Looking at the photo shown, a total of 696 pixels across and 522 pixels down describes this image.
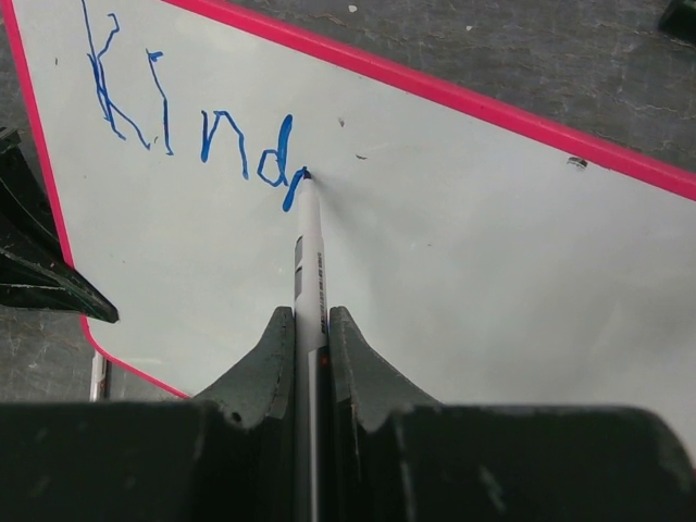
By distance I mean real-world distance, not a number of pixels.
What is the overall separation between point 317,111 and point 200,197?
0.253 ft

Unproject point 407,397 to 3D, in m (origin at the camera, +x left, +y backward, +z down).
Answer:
(-0.009, -0.075, 0.022)

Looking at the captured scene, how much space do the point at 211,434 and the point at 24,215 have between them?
306mm

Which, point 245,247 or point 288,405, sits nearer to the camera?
point 288,405

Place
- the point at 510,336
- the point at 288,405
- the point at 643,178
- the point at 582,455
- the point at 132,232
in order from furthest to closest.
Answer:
the point at 132,232 → the point at 510,336 → the point at 643,178 → the point at 288,405 → the point at 582,455

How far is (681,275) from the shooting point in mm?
157

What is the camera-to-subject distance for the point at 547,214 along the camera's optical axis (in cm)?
15.9

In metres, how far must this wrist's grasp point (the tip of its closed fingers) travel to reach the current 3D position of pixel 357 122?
0.068

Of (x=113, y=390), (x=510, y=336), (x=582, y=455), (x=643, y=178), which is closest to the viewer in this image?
(x=582, y=455)

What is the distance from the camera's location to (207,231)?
224mm

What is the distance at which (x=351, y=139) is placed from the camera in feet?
0.546

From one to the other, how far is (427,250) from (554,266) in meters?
0.045

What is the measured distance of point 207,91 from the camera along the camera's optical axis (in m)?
0.174

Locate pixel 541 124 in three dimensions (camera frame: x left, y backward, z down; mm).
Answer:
(-57, -144, -41)

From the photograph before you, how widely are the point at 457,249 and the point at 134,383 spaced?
29.9 cm

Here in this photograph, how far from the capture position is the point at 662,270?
0.158 metres

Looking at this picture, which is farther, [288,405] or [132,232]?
[132,232]

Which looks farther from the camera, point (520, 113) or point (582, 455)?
point (520, 113)

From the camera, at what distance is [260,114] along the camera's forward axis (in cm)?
17.3

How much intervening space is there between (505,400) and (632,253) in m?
0.097

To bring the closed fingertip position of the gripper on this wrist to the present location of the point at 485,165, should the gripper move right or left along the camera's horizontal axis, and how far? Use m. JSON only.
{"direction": "right", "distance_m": 0.055}

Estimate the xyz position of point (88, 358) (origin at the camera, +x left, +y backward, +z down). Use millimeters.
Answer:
(211, -368, 79)

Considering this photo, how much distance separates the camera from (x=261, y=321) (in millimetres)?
255

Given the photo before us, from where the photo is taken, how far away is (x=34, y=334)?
14.60 inches

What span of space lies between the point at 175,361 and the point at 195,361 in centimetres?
1.9

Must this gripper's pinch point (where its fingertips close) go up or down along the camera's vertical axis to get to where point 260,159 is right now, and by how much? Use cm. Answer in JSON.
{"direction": "up", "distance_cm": 5.8}

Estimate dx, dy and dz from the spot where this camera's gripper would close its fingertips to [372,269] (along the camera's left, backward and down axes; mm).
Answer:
(-20, -52, -14)
